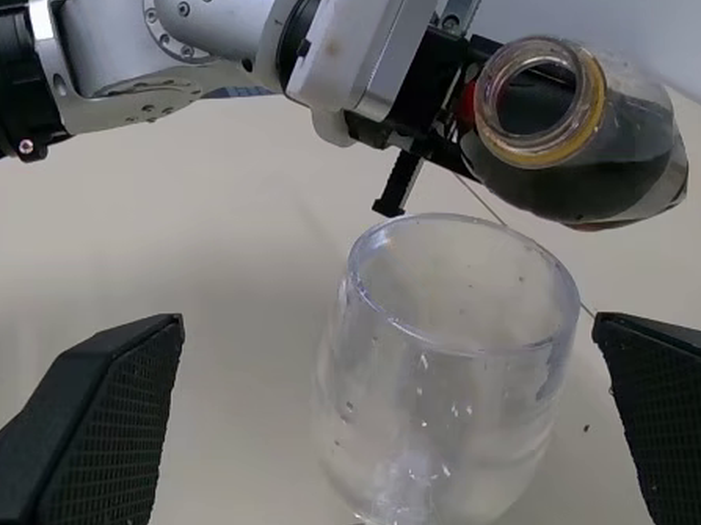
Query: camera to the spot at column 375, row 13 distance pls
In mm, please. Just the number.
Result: 214
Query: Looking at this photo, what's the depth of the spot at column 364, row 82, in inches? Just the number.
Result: 8.9
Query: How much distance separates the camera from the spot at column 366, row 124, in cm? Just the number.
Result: 25.8
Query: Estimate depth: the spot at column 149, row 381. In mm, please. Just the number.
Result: 86
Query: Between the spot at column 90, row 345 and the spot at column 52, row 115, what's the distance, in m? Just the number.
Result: 0.243
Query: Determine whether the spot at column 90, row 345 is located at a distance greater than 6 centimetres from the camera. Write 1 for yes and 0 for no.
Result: 1
